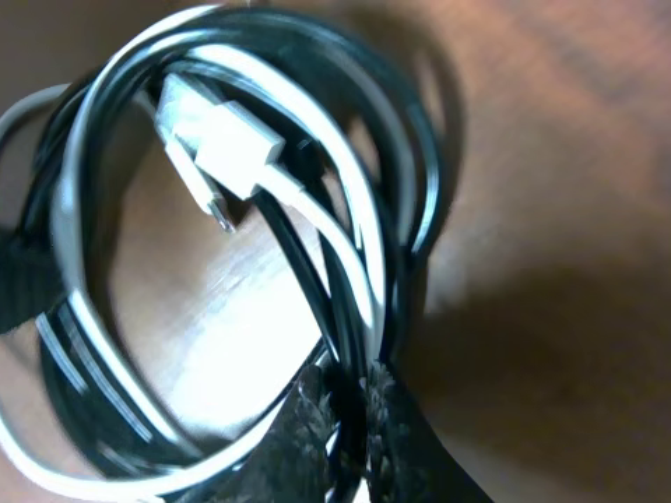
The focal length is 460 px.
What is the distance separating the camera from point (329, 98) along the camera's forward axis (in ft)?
0.334

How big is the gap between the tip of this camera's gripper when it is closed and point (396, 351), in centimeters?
1.9

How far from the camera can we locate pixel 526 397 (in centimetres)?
9.3

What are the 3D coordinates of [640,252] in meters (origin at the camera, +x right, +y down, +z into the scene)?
(0.058, 0.000, 0.086)

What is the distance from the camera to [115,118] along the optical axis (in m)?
0.119

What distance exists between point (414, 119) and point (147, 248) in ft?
0.249

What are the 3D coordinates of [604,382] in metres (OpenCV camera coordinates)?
(0.053, 0.026, 0.089)

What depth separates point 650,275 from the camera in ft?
0.280

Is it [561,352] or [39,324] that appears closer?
[561,352]

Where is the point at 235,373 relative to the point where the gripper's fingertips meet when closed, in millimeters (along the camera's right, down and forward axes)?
(-25, -4, 19)

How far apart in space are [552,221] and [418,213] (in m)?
0.027

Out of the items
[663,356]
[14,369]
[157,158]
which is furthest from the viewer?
[14,369]

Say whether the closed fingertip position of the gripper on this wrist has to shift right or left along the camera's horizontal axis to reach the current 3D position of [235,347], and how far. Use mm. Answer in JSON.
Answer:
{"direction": "left", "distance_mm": 25}

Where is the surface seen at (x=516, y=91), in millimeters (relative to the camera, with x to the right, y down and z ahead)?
(36, -32, 91)

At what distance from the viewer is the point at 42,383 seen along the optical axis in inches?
5.26

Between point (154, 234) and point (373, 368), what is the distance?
0.068 metres

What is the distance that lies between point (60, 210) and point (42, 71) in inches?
1.62

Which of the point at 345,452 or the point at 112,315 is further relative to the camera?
the point at 112,315

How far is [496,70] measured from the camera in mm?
92

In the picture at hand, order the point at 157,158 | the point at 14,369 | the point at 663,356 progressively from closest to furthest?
1. the point at 663,356
2. the point at 157,158
3. the point at 14,369

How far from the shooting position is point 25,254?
0.112 meters

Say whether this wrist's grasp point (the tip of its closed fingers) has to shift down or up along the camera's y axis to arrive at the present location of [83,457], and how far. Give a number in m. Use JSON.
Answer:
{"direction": "down", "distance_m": 0.026}

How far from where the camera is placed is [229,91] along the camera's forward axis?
0.352ft

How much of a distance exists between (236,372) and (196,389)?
13 millimetres

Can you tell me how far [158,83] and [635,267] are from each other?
114 millimetres

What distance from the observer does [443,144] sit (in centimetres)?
9.6
